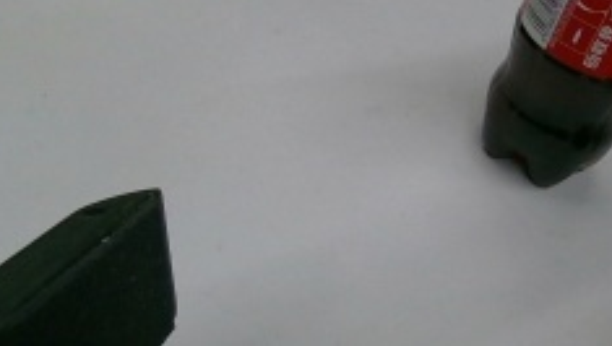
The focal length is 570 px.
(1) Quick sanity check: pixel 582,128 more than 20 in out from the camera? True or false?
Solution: False.
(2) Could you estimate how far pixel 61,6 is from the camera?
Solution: I'd estimate 12.0 in.
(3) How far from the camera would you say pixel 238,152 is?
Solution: The depth is 9.7 in.
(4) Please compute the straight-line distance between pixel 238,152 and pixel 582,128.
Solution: Close to 5.7 in.
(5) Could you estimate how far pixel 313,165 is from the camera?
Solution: Pixel 313,165 sits about 9.7 in away.
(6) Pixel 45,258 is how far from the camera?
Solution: Roughly 3.1 in.
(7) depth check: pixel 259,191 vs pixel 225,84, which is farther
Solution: Pixel 225,84 is further.
